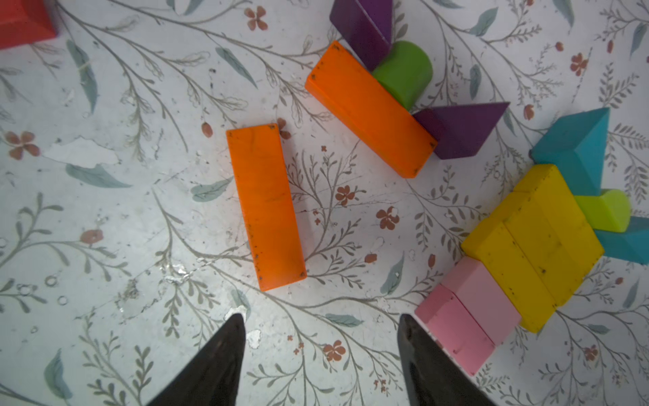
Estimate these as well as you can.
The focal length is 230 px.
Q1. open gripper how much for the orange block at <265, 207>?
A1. About 2.9 cm

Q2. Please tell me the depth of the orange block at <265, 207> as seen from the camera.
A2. About 13.2 cm

